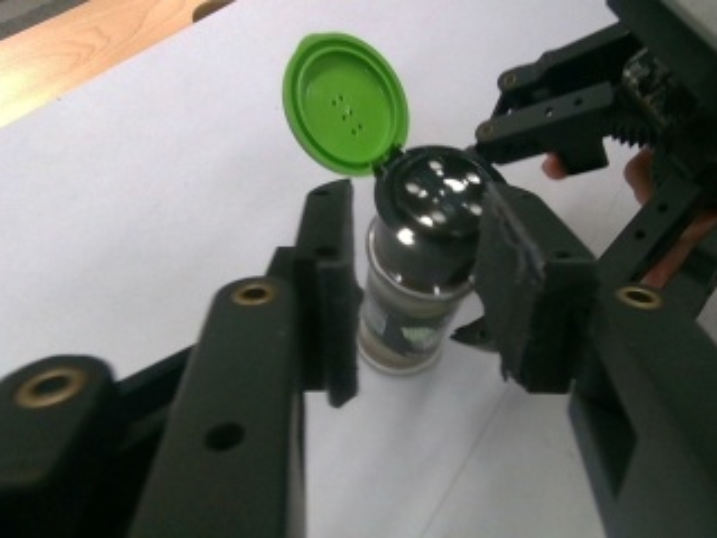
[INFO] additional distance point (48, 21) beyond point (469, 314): 11.9 cm
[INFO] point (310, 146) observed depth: 13.7 cm
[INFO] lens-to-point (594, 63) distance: 16.8 cm
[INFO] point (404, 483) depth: 19.4 cm
